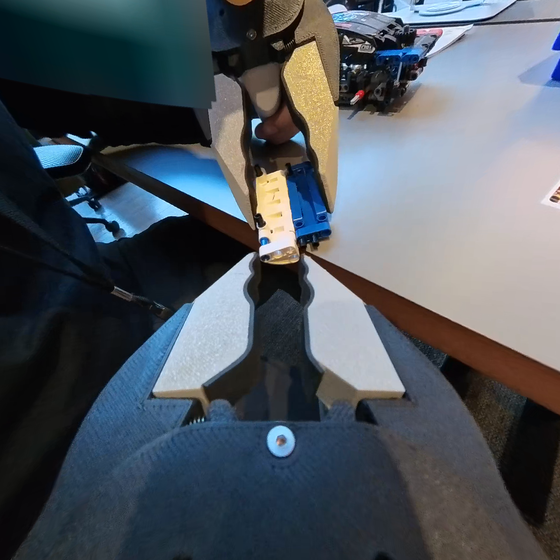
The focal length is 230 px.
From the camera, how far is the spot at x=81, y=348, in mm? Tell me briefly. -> 160 millimeters from the camera.
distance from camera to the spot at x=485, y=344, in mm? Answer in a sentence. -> I'd estimate 112 millimeters.
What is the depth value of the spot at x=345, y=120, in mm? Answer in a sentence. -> I'd estimate 266 millimeters.
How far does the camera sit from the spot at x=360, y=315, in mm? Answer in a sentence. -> The camera is 89 millimeters from the spot at x=360, y=315.
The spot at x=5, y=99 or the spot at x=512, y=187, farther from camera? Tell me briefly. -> the spot at x=5, y=99
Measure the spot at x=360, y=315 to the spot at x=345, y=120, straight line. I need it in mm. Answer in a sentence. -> I get 266 millimeters.
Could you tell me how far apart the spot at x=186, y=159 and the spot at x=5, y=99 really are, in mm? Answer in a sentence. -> It's about 180 millimeters.
